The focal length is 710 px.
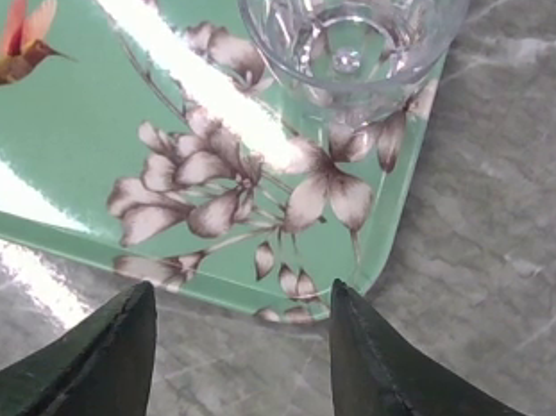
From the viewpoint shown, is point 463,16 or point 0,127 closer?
point 463,16

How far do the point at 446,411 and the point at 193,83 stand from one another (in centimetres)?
28.6

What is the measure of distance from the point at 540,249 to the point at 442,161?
6.0 centimetres

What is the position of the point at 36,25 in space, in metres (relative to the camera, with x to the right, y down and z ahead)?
(-0.124, -0.094, 0.359)

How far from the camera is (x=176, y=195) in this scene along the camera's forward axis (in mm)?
340

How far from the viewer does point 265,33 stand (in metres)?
0.347

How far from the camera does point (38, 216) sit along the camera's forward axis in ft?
1.135

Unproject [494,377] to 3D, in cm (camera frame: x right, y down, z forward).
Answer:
(9.8, 7.7, 31.9)

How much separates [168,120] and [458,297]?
0.162m

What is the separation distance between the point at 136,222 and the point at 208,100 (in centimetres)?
6.9

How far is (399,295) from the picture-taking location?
0.328m

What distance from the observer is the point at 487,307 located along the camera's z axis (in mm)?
323

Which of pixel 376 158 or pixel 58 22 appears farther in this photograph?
pixel 58 22

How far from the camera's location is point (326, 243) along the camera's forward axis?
33.0 centimetres

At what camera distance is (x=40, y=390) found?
87 millimetres

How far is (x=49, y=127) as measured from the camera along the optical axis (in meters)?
0.351

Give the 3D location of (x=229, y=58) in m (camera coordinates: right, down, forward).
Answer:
(-0.024, -0.074, 0.347)

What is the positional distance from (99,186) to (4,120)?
0.062 m

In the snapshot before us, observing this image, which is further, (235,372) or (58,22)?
(58,22)

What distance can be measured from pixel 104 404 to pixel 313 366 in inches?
9.19

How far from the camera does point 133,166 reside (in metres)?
0.344
